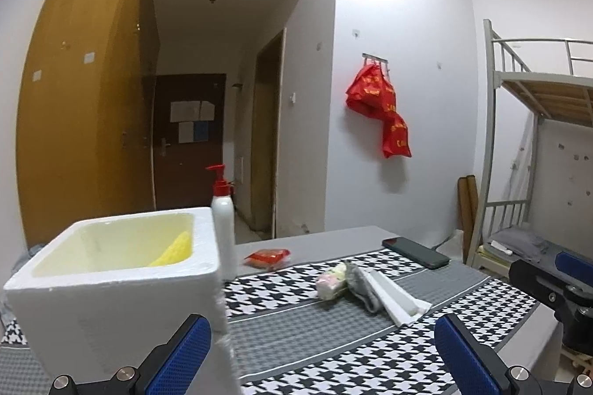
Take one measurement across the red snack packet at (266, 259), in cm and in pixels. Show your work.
Real size ≈ 8.2 cm
Opposite edges: (244, 259), (285, 259)
Size in pixels = 285 - 244 = 41 px
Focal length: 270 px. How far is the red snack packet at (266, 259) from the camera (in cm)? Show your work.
Distance = focal length * real size / size in pixels = 270 * 8.2 / 41 = 54.0 cm
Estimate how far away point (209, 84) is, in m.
3.143
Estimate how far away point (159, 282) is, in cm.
13.3
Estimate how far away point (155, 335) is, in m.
0.141
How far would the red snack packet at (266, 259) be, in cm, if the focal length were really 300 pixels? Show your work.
Distance = focal length * real size / size in pixels = 300 * 8.2 / 41 = 60.0 cm
